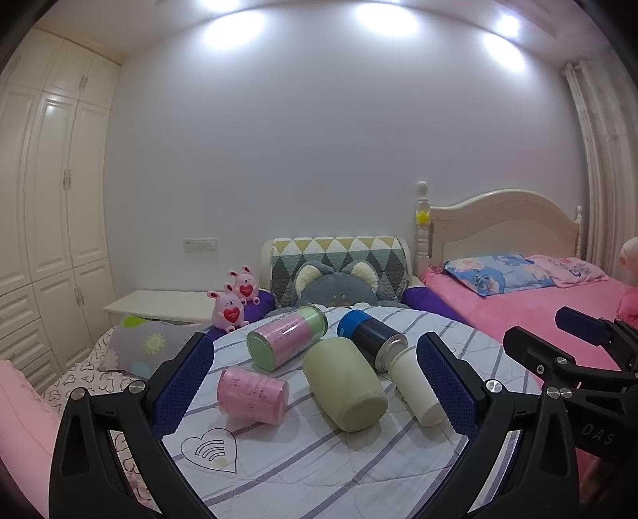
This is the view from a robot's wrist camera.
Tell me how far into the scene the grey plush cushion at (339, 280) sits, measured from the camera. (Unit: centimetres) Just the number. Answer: 104.1
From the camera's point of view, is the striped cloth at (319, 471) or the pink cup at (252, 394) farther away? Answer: pink cup
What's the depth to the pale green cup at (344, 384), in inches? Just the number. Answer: 9.3
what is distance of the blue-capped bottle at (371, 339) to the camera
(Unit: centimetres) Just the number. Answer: 33.7
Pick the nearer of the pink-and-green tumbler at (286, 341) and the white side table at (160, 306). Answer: pink-and-green tumbler
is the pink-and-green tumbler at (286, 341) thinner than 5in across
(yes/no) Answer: yes
